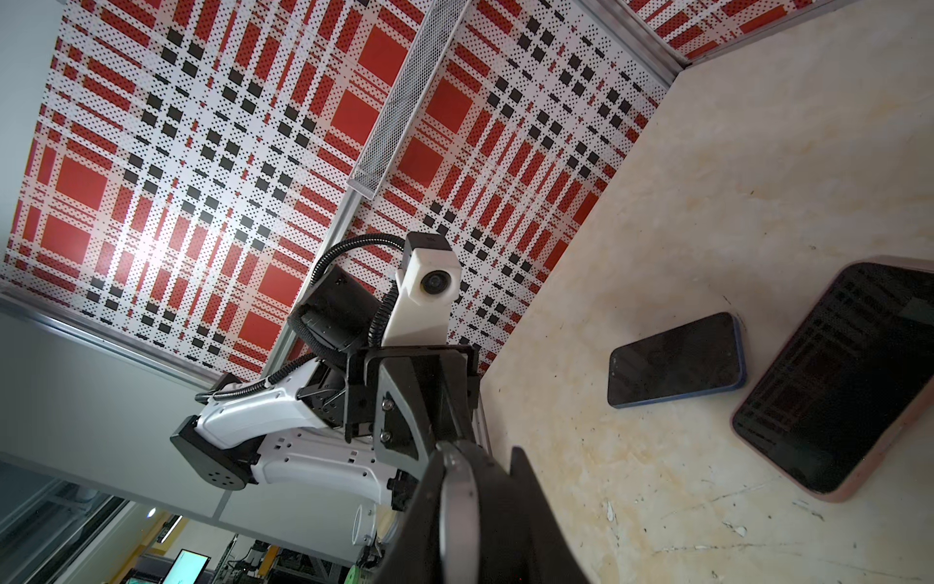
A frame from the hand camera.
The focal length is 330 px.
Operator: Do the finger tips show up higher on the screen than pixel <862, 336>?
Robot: no
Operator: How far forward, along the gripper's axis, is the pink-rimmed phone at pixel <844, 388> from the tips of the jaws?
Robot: 10.0 cm
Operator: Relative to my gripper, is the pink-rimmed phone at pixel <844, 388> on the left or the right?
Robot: right
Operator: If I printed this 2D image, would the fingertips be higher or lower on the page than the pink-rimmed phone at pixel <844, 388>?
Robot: lower
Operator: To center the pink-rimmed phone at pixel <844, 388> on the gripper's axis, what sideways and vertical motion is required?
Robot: 24.7 cm to the right, 6.6 cm down
